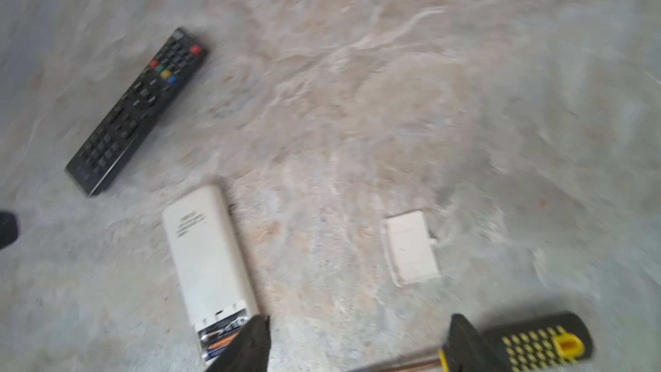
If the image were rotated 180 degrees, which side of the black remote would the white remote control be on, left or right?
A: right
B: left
B
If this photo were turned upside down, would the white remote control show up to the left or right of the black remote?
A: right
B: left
B
